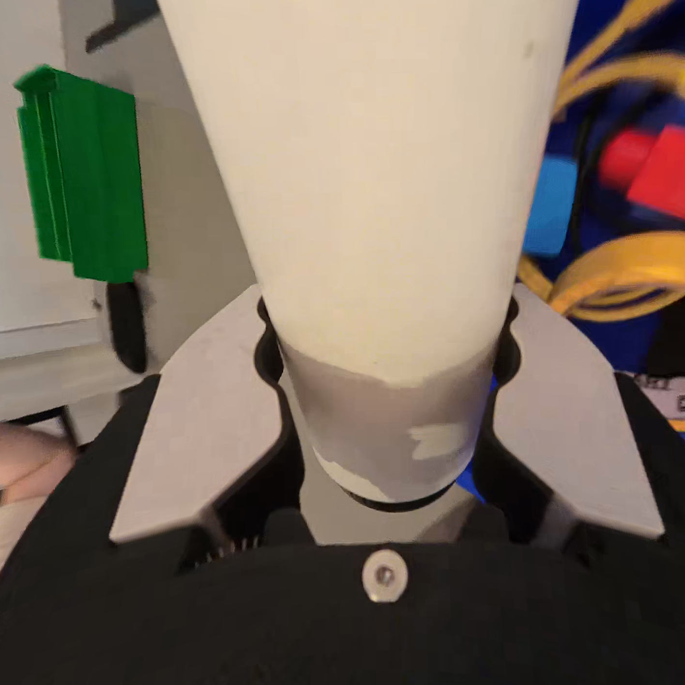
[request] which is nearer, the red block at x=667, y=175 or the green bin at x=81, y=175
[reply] Going with the red block.
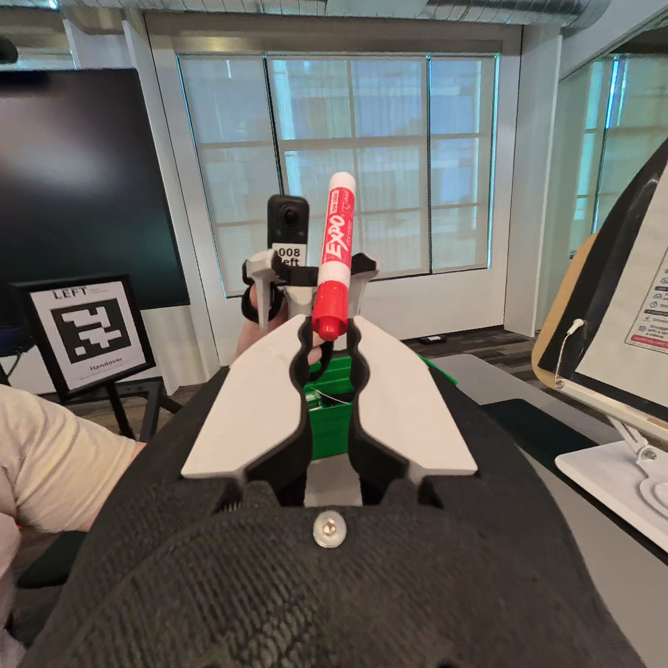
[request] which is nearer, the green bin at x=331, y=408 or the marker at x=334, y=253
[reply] Going with the marker.
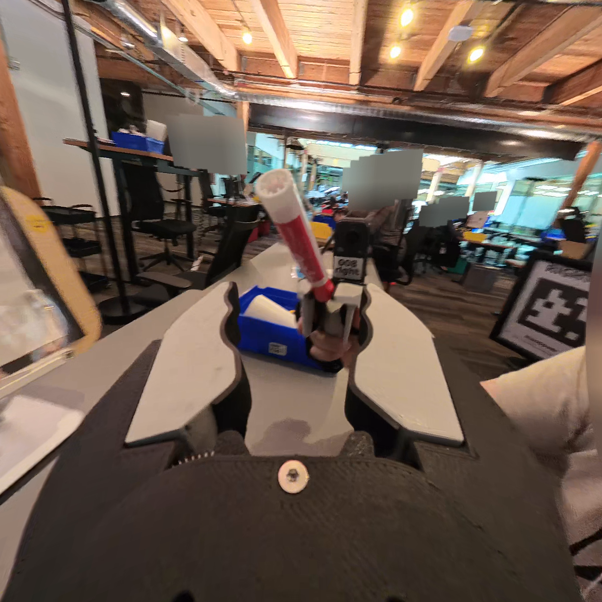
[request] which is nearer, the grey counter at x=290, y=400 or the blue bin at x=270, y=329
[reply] Going with the grey counter.
